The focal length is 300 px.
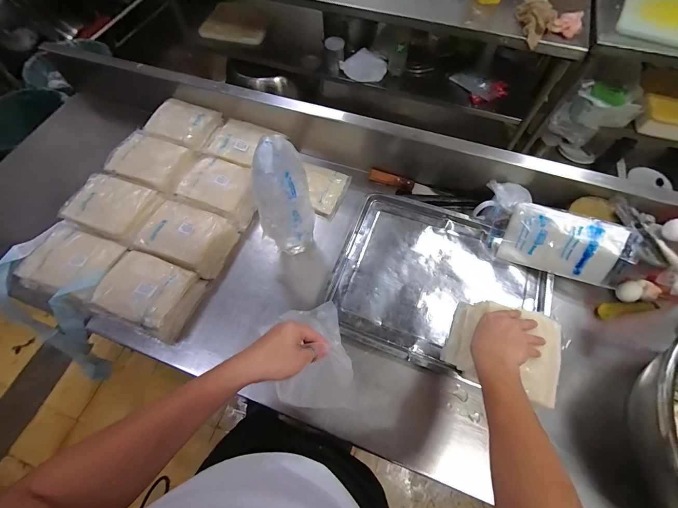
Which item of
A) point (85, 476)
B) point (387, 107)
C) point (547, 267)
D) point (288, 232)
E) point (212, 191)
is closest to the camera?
point (85, 476)

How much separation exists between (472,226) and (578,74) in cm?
114.7

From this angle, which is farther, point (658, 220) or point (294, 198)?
point (658, 220)

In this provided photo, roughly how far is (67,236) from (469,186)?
1033mm

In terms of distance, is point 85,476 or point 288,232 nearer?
point 85,476

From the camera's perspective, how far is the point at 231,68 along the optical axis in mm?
2154

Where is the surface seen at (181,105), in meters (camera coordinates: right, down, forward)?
(-0.468, -0.443, 0.880)

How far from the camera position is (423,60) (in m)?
1.743

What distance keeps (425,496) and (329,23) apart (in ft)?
8.565

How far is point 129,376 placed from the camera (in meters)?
1.603

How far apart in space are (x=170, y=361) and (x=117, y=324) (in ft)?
0.597

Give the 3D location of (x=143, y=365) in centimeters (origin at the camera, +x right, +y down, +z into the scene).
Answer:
(-108.1, 61.4, 163.0)

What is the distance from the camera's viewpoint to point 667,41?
115.8cm

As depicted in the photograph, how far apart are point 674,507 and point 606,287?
1.340ft

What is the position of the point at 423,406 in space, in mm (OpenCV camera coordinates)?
(177, 318, 616)

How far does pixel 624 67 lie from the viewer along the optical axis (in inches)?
54.18

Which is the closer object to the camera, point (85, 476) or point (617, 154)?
point (85, 476)

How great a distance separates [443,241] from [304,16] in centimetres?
187.0

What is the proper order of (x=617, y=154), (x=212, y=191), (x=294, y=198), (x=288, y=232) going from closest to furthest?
(x=294, y=198)
(x=288, y=232)
(x=212, y=191)
(x=617, y=154)

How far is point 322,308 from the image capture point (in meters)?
0.671

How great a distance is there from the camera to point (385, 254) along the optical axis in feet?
2.425

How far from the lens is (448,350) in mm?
646

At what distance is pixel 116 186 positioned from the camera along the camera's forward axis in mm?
777
